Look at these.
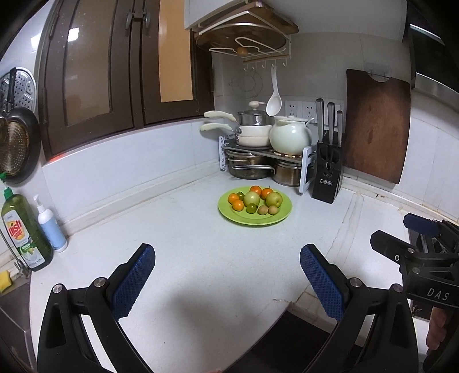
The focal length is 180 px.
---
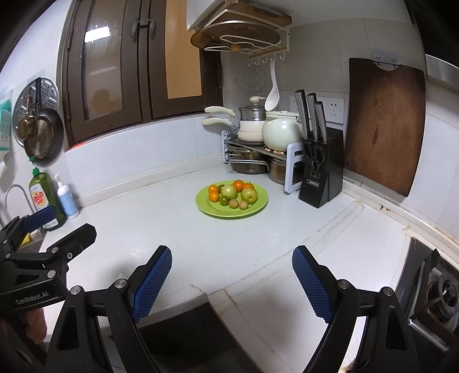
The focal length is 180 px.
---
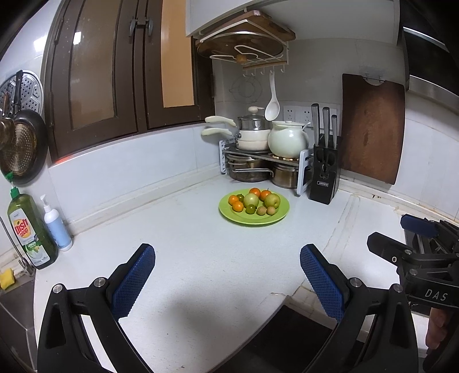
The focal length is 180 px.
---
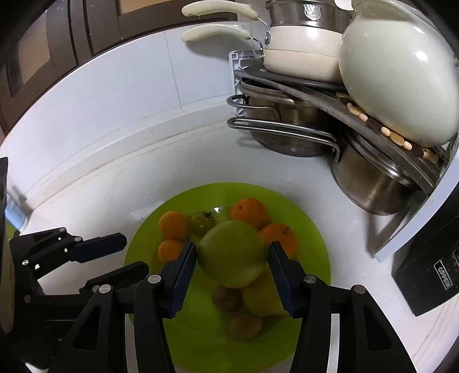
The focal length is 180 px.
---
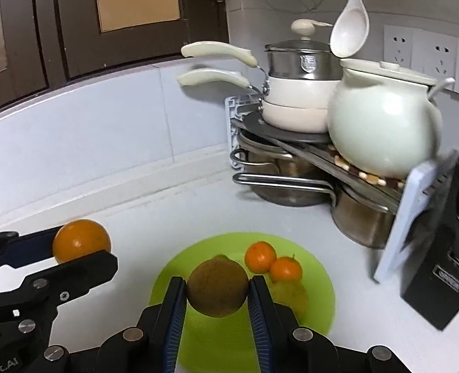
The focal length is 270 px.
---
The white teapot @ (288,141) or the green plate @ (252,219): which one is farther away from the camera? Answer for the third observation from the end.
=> white teapot
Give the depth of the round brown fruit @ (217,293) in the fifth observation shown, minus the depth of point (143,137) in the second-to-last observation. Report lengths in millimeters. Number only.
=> -242
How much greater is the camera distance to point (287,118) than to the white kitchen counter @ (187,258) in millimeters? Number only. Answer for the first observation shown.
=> 153
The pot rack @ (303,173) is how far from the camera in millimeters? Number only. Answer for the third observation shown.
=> 565
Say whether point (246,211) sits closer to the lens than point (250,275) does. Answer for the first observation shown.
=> Nope.
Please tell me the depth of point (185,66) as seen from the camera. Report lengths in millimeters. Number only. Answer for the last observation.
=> 478
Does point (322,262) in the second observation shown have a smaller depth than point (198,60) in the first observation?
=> Yep.
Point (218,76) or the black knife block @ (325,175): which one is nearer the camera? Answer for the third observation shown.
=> black knife block @ (325,175)
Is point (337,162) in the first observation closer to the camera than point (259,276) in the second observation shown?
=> Nope.
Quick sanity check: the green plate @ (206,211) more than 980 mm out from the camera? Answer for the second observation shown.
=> Nope.
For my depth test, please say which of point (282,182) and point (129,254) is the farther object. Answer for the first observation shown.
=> point (282,182)
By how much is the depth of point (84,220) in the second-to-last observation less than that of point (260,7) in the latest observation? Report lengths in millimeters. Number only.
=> 223
